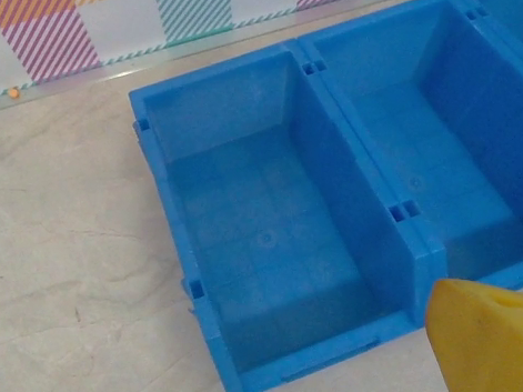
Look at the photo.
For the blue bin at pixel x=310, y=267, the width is 15.5 centimeters.
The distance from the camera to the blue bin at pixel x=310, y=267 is 38.3 centimeters.
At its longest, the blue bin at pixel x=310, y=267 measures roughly 24.0 centimeters.
